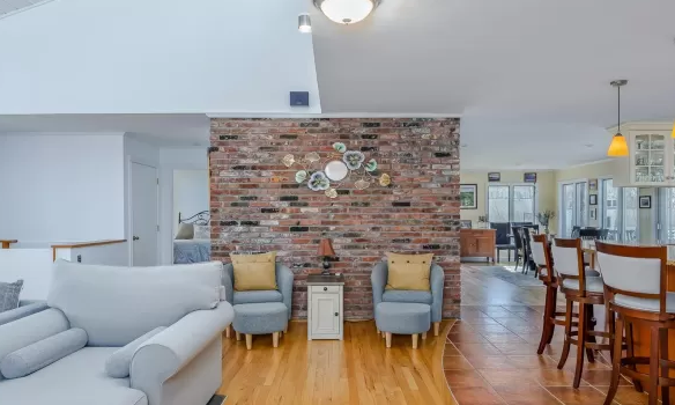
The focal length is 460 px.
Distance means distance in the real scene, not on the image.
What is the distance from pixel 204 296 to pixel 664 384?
2777mm

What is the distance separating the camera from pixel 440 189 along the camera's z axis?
5.34 metres

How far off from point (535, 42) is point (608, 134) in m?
4.53

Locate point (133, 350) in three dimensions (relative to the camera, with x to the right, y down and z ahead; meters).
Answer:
(-1.03, 0.74, 2.28)

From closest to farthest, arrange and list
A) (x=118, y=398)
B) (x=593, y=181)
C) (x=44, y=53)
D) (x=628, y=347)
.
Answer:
(x=118, y=398) → (x=628, y=347) → (x=44, y=53) → (x=593, y=181)

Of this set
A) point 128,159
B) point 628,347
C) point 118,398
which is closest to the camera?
point 118,398

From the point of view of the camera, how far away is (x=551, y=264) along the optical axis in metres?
3.92

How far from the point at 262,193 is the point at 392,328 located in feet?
7.10

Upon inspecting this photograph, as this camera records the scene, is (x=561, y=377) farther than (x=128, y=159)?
No

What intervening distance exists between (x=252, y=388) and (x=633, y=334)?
2826 millimetres

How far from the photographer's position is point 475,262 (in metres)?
11.2

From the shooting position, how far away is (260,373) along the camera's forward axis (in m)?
3.60

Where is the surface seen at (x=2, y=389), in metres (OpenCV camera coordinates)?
(-1.54, 0.86, 2.09)

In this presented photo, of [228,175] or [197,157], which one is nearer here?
[228,175]

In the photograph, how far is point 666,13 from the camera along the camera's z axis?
8.65ft

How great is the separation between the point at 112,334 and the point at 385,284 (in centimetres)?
279

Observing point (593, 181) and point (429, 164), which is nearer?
point (429, 164)

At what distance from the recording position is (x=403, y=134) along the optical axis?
17.6 ft

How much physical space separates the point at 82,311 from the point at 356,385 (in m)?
1.92

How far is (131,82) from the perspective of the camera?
521 cm

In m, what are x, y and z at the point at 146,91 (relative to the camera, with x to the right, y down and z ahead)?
(-2.15, -1.24, 5.22)

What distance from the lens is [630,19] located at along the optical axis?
2718 millimetres

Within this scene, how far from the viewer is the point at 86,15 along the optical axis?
502 centimetres
